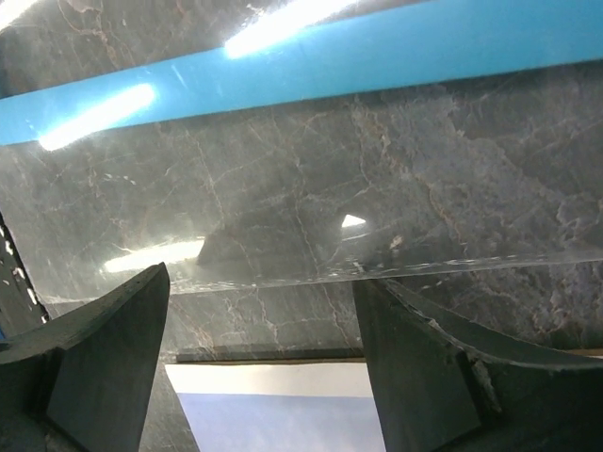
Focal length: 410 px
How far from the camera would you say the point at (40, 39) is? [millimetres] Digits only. 178
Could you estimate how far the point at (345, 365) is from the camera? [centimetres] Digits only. 16.4
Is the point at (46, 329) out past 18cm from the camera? nope
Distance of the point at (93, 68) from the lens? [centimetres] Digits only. 17.2
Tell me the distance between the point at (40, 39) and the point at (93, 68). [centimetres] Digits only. 3.5
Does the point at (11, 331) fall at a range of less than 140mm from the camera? nope
